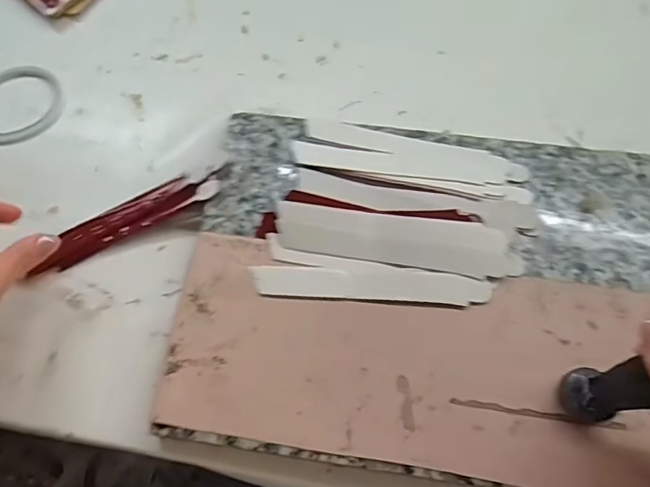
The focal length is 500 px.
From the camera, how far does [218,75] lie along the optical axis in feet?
1.66

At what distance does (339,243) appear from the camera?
39.3cm

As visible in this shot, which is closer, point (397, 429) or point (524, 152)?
point (397, 429)

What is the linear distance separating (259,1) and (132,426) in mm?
450

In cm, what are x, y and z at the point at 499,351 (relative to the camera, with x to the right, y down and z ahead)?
(12.5, 7.8, 36.7)

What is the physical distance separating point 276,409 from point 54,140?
328 millimetres

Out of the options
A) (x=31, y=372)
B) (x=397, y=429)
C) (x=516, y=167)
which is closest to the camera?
(x=397, y=429)

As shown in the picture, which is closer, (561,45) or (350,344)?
(350,344)

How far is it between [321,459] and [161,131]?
1.074 feet

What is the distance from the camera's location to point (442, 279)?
381mm

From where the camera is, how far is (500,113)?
0.50 m

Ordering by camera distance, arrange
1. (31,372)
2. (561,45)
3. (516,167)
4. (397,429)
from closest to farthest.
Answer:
(397,429) → (31,372) → (516,167) → (561,45)

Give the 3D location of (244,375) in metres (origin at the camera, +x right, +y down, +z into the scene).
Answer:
(-0.058, 0.094, 0.356)

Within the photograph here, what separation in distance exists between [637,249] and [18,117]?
558 mm

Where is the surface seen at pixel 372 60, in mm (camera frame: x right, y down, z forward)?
(49, -192, 524)

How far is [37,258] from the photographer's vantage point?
1.181 ft

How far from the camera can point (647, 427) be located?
34.7cm

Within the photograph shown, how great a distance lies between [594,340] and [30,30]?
60.7 cm

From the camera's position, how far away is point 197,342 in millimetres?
363

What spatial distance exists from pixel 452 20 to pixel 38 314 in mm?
495

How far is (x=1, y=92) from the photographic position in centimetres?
48.1

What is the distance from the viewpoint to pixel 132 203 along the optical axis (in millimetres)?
427
